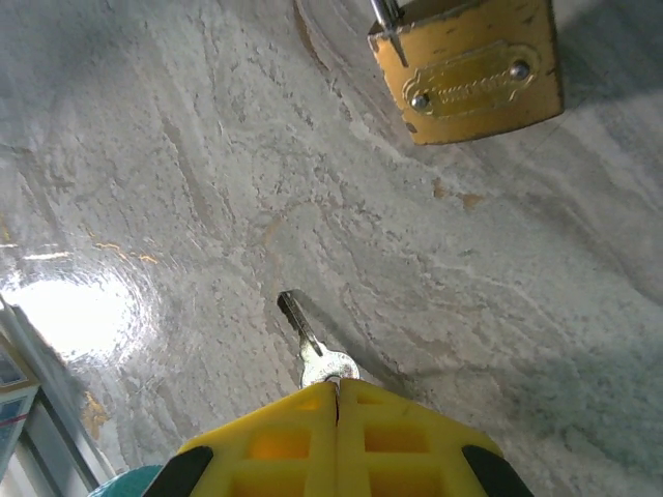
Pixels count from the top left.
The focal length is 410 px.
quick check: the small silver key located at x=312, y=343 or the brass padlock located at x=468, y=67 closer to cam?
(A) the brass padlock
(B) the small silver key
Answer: A
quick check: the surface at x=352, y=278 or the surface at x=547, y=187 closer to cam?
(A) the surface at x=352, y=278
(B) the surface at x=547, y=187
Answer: B
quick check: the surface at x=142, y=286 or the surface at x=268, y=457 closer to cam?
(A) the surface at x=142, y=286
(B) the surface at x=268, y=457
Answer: B
